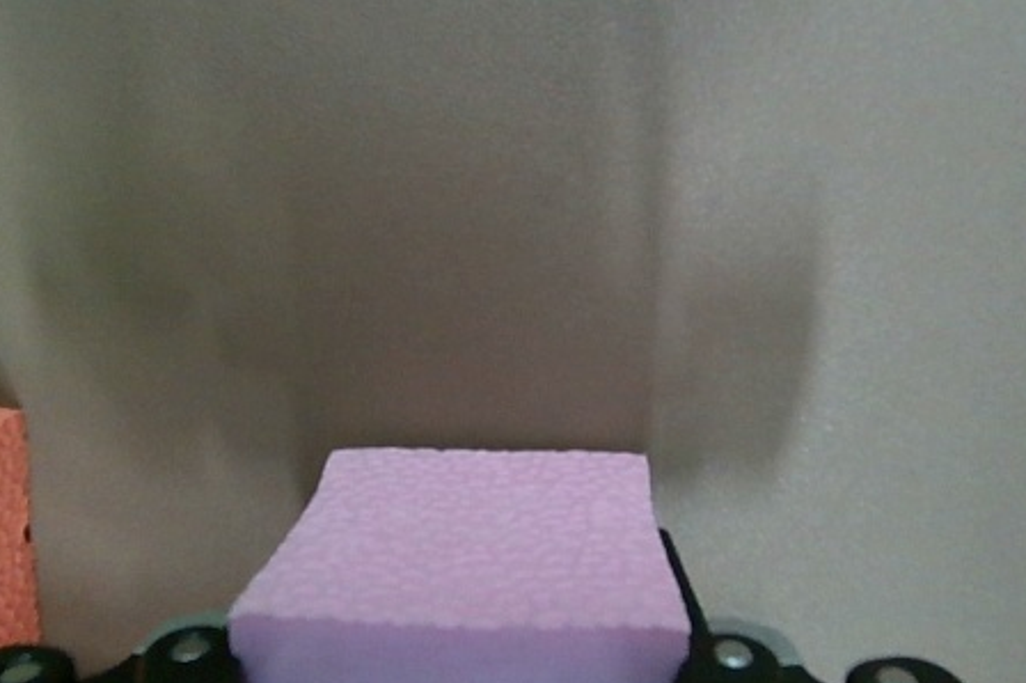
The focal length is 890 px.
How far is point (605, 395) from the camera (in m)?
0.16
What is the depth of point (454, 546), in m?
0.12
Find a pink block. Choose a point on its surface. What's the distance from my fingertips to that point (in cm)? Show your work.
Where the fingertips would meet: at (485, 600), depth: about 16.4 cm
Pink block: at (459, 633), depth: about 10.3 cm
Ahead = object depth - fingertip depth = 10.3 - 16.4 = -6.1 cm
Right of the fingertips: about 0.1 cm
Down from the fingertips: about -1.9 cm
Total distance = sqrt(ahead^2 + right^2 + down^2) = sqrt((-6.1)^2 + 0.1^2 + (-1.9)^2) = 6.4 cm
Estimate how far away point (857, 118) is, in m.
0.15
